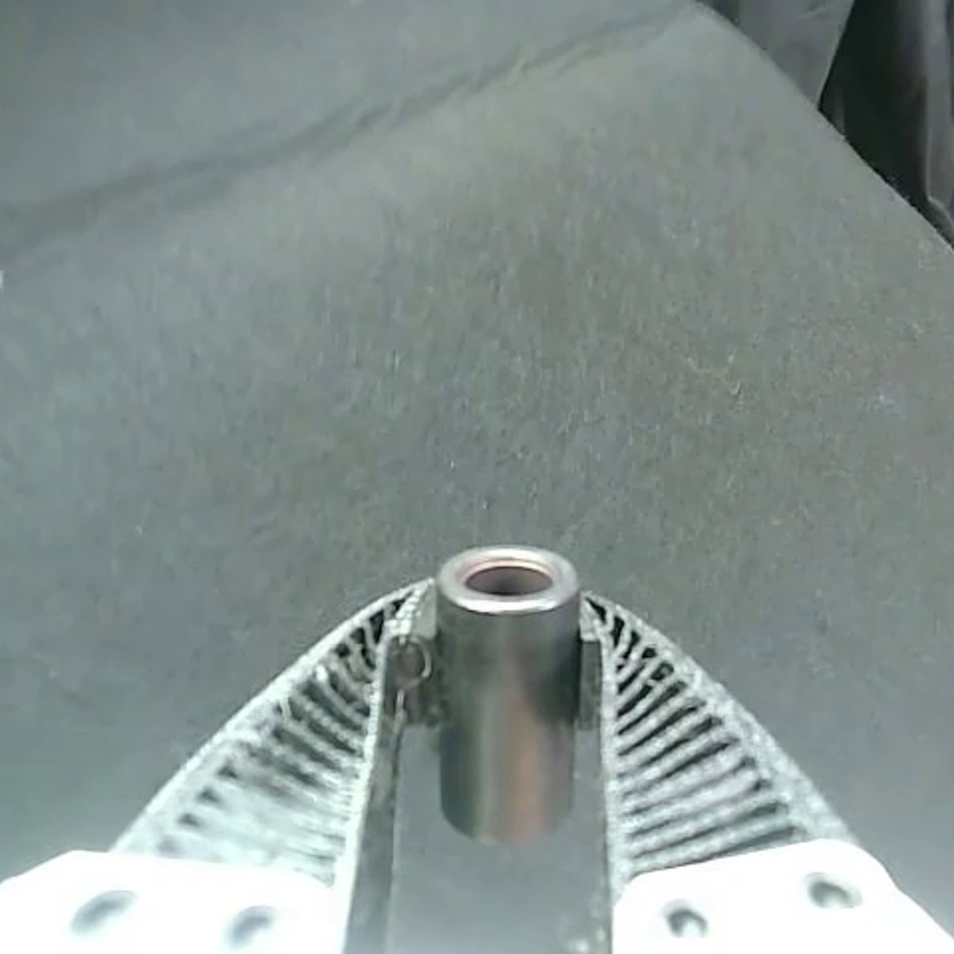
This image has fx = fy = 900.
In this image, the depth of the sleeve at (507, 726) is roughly 119 millimetres.
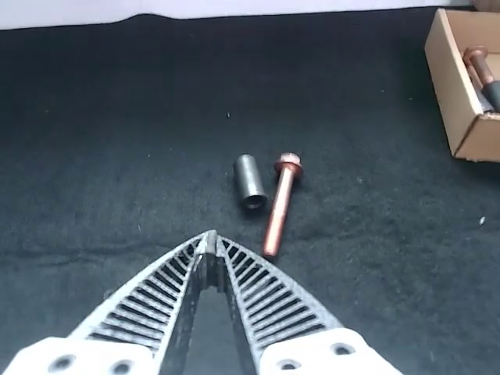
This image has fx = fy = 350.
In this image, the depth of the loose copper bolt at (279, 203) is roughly 234 millimetres.
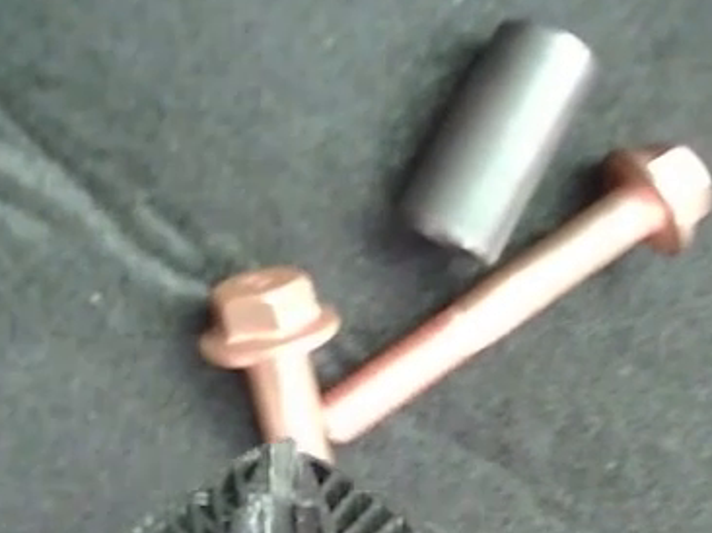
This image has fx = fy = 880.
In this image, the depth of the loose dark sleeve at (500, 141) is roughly 133 millimetres.
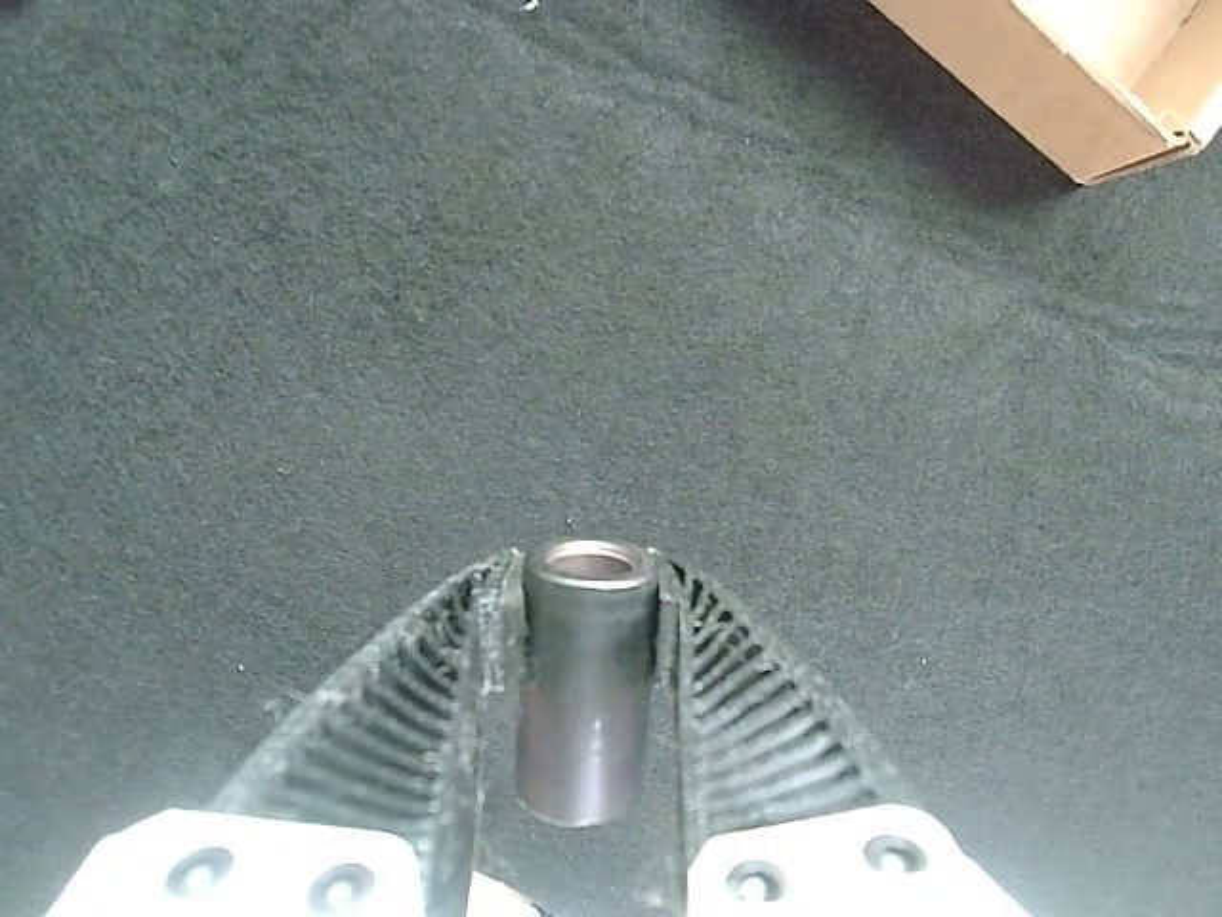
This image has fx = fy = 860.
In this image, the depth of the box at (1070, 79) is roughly 214 millimetres.
